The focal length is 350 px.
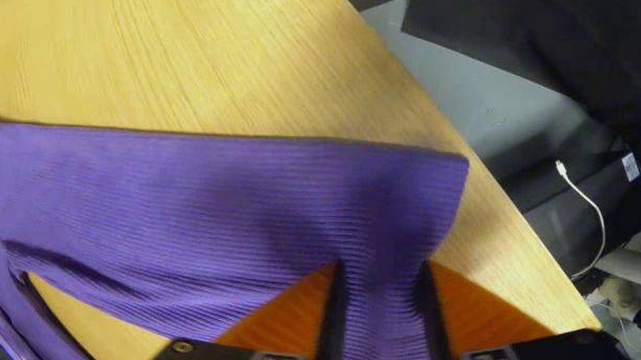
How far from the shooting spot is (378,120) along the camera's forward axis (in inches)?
5.72

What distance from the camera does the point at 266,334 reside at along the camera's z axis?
0.10 metres

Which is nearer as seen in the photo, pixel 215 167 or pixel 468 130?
pixel 215 167

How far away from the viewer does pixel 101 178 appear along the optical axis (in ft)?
0.56

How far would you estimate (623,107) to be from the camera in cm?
56.2

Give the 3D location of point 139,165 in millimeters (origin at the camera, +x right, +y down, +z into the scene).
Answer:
(-99, -5, 165)

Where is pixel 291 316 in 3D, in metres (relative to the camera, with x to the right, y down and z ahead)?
(-0.012, 0.054, 0.109)

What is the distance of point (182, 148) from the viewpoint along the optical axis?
16.0cm

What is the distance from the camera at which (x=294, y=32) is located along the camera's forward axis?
0.15 meters

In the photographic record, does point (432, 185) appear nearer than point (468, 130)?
Yes

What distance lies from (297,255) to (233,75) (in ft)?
0.33

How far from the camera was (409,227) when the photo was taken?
0.14 m

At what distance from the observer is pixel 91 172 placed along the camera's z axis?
0.566ft

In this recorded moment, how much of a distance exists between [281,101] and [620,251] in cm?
96.8

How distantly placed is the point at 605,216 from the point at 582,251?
0.08 m

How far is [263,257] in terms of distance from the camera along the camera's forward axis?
0.15 metres

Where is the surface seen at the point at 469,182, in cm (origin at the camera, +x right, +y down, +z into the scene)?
(6.6, 0.3, 13.9)

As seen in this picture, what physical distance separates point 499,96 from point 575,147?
0.30 metres

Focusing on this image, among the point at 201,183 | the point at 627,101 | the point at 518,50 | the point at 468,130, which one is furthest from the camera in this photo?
the point at 468,130

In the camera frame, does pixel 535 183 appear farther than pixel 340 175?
Yes

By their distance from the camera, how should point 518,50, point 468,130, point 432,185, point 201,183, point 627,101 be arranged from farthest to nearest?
point 468,130 > point 518,50 > point 627,101 > point 201,183 > point 432,185

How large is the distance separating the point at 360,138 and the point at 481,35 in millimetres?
882

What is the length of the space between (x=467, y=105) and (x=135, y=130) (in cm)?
90.8
